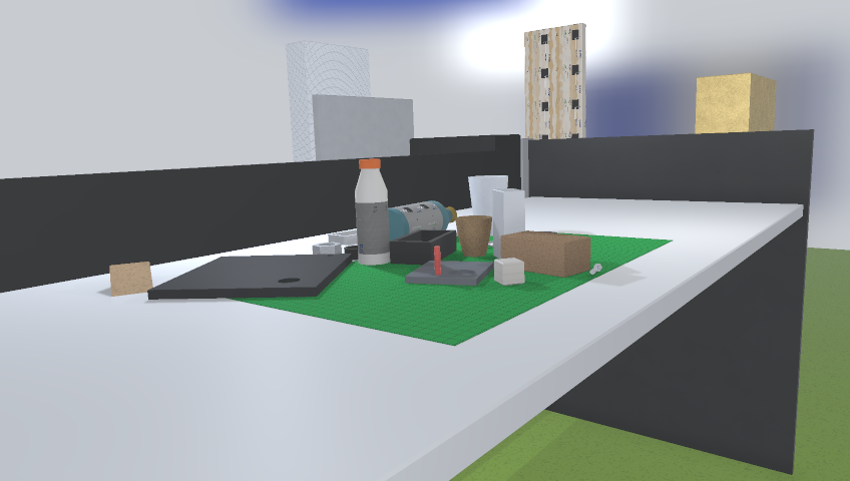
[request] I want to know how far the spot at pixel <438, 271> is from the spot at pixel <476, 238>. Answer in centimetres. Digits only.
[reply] 16.3
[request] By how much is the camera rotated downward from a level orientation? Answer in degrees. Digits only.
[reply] 9
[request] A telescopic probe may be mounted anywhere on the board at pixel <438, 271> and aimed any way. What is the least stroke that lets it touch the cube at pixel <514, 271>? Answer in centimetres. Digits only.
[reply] 1.6
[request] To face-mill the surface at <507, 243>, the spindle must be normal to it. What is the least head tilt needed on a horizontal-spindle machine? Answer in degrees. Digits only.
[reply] 0
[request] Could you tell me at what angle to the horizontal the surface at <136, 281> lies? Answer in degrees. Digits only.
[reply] 24
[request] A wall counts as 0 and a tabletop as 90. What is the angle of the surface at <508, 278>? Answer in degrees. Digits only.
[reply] 0
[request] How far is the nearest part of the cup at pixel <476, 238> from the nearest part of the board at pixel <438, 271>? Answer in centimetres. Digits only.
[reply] 7.3
